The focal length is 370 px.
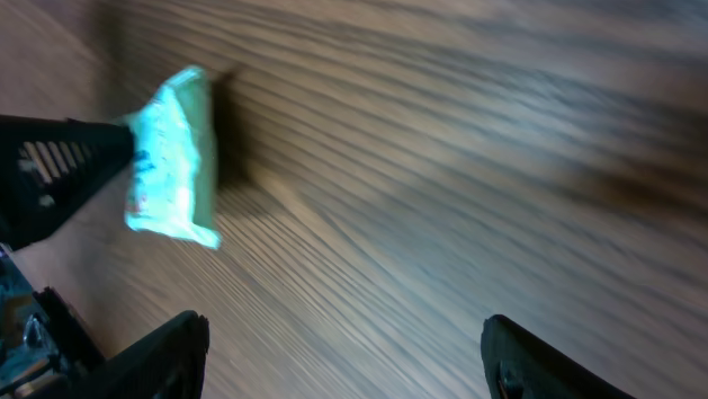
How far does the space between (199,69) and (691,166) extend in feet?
0.694

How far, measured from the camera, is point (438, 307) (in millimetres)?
155

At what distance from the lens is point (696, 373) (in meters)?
0.111

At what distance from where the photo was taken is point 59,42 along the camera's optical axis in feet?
0.918

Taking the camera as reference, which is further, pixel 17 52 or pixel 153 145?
pixel 17 52

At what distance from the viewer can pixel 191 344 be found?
0.283 ft

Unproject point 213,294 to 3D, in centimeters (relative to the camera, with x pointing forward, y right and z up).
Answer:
(25.2, -9.7, -6.6)

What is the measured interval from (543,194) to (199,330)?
0.364 ft

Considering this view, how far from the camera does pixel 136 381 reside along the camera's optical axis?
0.214 feet

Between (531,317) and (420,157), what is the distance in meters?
0.072

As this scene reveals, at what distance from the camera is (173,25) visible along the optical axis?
200 millimetres

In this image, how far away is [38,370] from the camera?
0.423 metres

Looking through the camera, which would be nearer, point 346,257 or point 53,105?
point 346,257

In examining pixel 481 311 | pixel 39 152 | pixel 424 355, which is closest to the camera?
pixel 481 311

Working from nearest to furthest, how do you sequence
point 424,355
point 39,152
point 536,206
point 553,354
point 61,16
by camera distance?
1. point 553,354
2. point 536,206
3. point 424,355
4. point 39,152
5. point 61,16

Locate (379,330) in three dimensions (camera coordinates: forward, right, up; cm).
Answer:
(17.6, 1.3, -6.3)

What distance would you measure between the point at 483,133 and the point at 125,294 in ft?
1.170

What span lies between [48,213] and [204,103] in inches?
4.02

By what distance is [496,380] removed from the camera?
0.086 meters

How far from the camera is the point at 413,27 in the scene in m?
0.129

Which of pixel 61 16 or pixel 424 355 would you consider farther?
pixel 61 16

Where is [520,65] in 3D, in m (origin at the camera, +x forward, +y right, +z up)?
(0.114, 0.052, 0.042)
